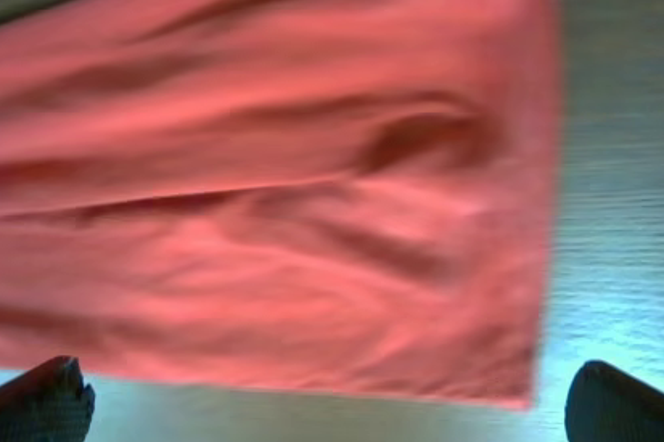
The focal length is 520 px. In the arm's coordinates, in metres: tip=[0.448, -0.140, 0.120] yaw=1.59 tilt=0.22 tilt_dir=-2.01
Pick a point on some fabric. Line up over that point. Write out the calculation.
Fabric: pixel (198, 182)
Where the gripper would land: (390, 181)
Offset right in the image ≈ -0.084 m
Offset up in the image ≈ -0.005 m
Image right, in the arm's axes = (cos(yaw), sin(yaw)) = (cos(1.59), sin(1.59)) = (-0.019, 1.000)
Image up, in the arm's axes = (-sin(yaw), cos(yaw)) = (-1.000, -0.019)
Move = offset right × image right + offset up × image up = -0.084 × (-0.019, 1.000) + (-0.005) × (-1.000, -0.019) = (0.007, -0.084) m
Goal = tip + move = (0.448, -0.140) + (0.007, -0.084) = (0.455, -0.224) m
Length of the move = √(0.007² + (-0.084)²) = 0.084 m
Lined up before moving (within 0.02 m)? 0.084 ≥ 0.02, so no
